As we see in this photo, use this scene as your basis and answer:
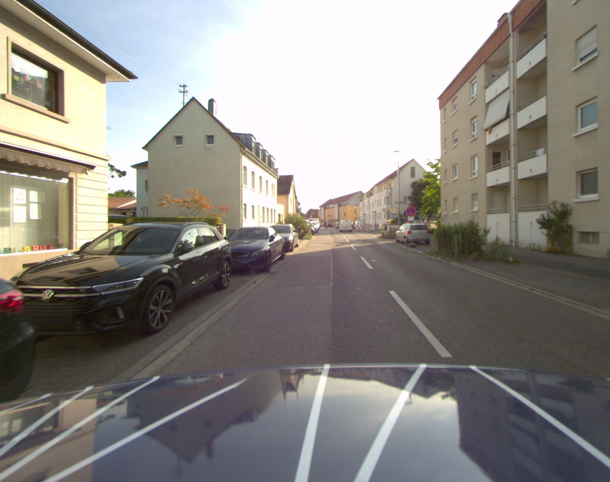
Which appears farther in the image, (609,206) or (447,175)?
(447,175)

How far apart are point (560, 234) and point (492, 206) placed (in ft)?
22.1

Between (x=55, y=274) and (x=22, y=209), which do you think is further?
(x=22, y=209)

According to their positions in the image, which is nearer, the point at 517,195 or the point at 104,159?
the point at 104,159

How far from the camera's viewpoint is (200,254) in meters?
5.73

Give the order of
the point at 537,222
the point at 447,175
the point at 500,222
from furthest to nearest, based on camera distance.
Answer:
the point at 447,175
the point at 500,222
the point at 537,222

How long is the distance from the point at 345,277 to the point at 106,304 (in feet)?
20.1

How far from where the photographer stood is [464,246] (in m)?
11.4

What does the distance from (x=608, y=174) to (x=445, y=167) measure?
15.4m

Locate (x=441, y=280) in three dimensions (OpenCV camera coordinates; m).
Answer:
(4.07, 1.16, 8.22)

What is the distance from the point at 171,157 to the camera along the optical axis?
24.8m

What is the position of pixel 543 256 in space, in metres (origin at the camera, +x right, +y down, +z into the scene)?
(11.18, 0.75, 12.47)

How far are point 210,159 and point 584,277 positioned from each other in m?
24.5

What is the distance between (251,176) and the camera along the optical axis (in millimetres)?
27409

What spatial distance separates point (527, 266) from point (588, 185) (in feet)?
14.3

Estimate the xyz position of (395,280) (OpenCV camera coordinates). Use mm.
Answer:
(2664, 1132, 8212)

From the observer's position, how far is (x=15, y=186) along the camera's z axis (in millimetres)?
8258

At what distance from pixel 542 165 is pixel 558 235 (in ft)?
12.0

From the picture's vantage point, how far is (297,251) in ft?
53.5

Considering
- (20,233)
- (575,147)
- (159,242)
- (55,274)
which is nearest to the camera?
(55,274)

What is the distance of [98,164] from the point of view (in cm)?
1010

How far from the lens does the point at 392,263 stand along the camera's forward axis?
11.4 m

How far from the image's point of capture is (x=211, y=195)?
80.6 ft
